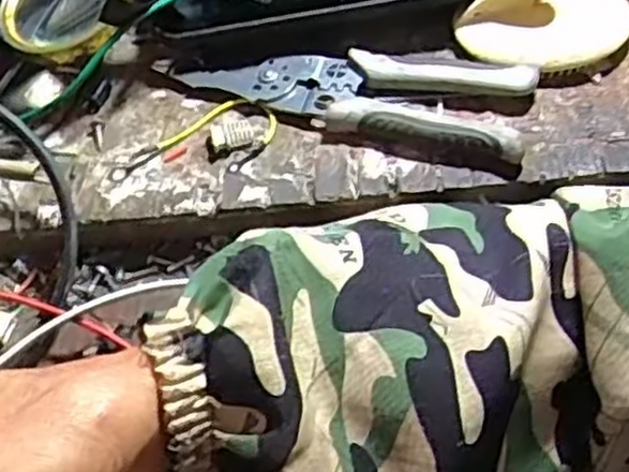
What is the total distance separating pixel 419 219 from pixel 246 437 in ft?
0.438

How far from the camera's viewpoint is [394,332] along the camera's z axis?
30.2 centimetres

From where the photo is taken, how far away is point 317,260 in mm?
306

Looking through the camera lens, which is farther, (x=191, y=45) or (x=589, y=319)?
(x=191, y=45)

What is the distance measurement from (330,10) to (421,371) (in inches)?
8.70

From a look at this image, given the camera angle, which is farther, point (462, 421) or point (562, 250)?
point (562, 250)

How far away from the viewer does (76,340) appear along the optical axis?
1.296ft

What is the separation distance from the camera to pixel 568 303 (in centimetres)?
33.7

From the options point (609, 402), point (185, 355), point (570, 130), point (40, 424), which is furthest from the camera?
point (570, 130)

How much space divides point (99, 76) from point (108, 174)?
0.217ft

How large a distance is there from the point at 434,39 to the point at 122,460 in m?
0.292

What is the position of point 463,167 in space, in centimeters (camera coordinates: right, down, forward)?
(7.5, -3.4, 39.6)

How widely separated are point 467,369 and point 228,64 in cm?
23.0

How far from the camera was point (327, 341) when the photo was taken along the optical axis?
0.295 metres

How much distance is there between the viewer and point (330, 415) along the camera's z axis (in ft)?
0.963

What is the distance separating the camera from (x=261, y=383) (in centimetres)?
27.1

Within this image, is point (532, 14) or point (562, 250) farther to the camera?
point (532, 14)

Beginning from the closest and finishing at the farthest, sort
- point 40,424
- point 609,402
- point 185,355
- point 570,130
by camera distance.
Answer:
point 40,424
point 185,355
point 609,402
point 570,130

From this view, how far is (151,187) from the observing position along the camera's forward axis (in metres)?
0.410

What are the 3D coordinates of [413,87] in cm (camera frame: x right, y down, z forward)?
(5.3, -8.0, 42.7)

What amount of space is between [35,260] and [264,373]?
0.642ft

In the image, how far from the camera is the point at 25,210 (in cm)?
41.2

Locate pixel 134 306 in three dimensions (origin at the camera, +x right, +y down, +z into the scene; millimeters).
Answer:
(-89, 35, 401)
